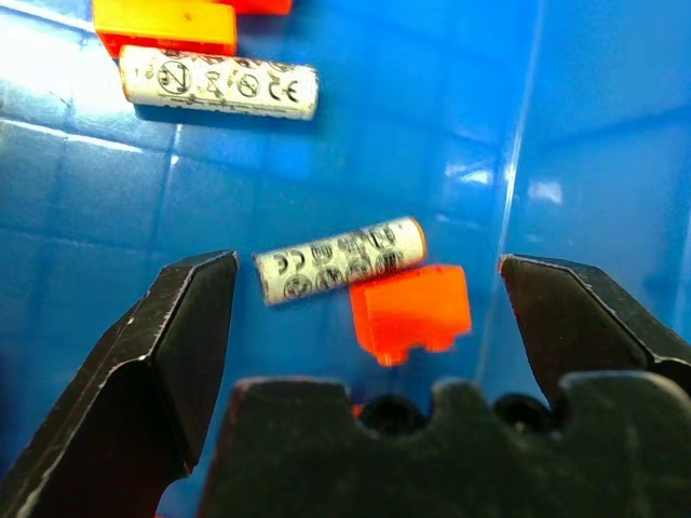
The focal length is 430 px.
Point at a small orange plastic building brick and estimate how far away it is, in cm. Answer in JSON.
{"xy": [416, 308], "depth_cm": 11.3}
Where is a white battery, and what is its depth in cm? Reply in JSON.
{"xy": [159, 78], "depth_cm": 10.0}
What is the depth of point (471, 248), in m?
0.137
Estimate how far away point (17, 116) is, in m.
0.100
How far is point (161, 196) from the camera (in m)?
0.109
